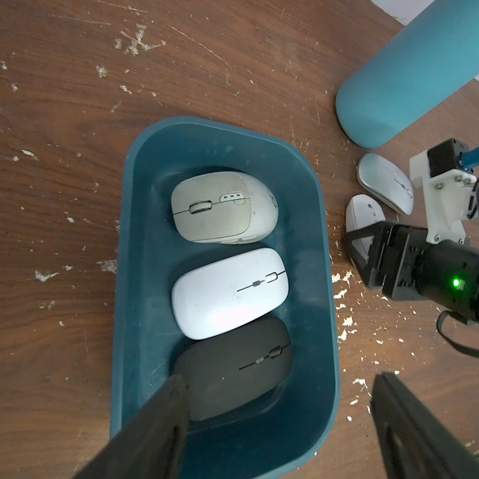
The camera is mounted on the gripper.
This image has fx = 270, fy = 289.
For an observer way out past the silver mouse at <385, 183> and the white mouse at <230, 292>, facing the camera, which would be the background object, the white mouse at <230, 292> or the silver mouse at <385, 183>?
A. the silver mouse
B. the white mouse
B. the white mouse
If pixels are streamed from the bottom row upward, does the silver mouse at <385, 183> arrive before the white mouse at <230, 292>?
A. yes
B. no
B. no
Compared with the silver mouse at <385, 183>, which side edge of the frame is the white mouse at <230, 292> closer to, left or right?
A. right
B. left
B. left
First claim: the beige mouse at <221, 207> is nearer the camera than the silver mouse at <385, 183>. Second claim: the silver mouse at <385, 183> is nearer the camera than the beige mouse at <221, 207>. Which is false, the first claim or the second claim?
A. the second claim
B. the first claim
A. the second claim
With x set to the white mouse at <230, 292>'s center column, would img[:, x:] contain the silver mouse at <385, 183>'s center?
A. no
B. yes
B. yes
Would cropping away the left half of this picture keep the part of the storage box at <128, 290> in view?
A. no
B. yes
A. no
